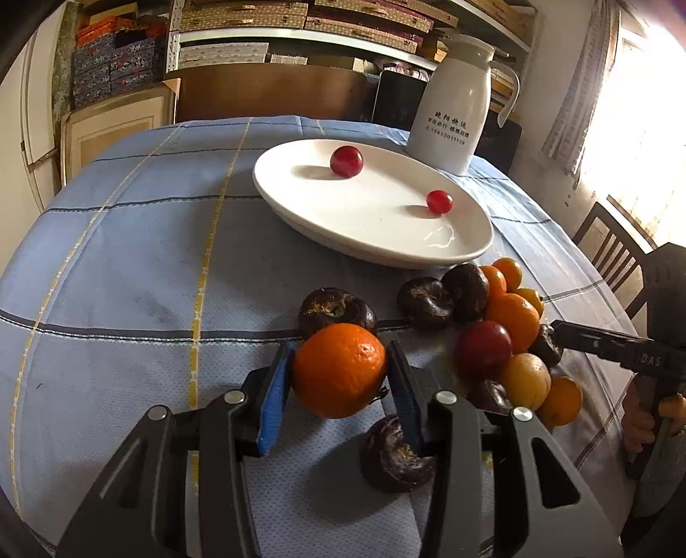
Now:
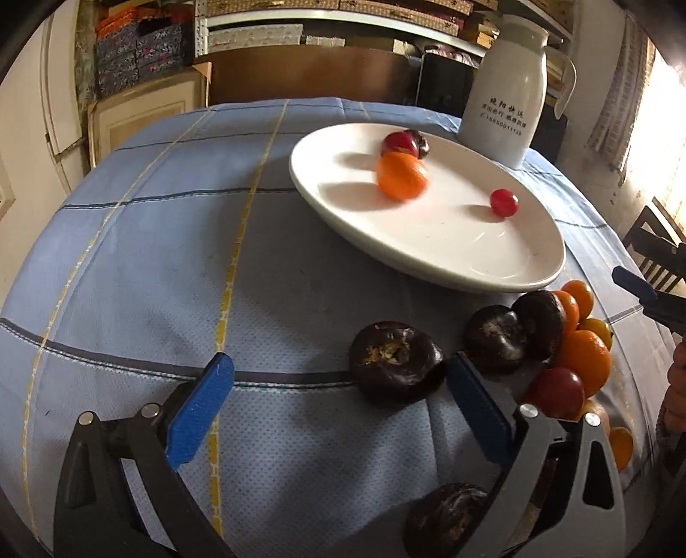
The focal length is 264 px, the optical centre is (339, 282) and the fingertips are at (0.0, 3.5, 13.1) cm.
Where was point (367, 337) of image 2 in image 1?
[313, 296]
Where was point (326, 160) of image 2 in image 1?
[284, 171]
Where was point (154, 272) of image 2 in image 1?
[140, 262]
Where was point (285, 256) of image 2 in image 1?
[250, 247]
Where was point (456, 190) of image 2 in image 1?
[397, 193]
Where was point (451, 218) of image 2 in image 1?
[391, 215]
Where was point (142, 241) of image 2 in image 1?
[126, 238]
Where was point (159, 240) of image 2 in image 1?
[142, 237]
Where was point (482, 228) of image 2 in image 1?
[418, 221]
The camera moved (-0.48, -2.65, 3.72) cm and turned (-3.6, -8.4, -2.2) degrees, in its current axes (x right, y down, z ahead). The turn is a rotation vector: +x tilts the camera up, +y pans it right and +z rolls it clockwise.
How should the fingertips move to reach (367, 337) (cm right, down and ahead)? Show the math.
Same point in image 1: (313, 296)
Lens distortion: small
Corrected for the turn = (313, 296) rotated by (3.6, 8.4, 2.2) degrees = (352, 279)
Parallax in y = 279 − 337 = -58 px
Pixels from centre = 279 − 282 = -3 px
Depth = (focal length × move down − pixels from centre × move ahead) / parallax = (264 × (-2.65) − (-3) × 3.72) / (-58) = (-699.6 − (-11.16)) / (-58) = -688.44 / (-58) = 11.9 cm
Right of the camera = (x − centre x) × depth / focal length = (367 − 339) × 11.9 / 264 = 1.3 cm
Down from the camera = (y − centre y) × depth / focal length = (337 − 282) × 11.9 / 264 = 2.5 cm
Offset = (right, down, depth) − fingertips = (1.3, 2.5, 11.9) − (0.0, 3.5, 13.1) = (1.3, -1.0, -1.2) cm
Between the fingers? maybe
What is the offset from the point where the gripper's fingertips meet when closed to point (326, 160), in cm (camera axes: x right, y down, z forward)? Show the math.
Same point in image 1: (284, 171)
Lens distortion: small
Corrected for the turn = (284, 171) rotated by (3.6, 8.4, 2.2) degrees = (327, 152)
Parallax in y = 152 − 160 = -8 px, too small to triangulate
Depth ≈ 23.2 cm
Right of the camera ≈ -1.2 cm
Down from the camera ≈ -11.6 cm
Offset = (right, down, depth) − fingertips = (-1.2, -11.6, 23.2) − (0.0, 3.5, 13.1) = (-1.2, -15.1, 10.1) cm
Between the fingers? no
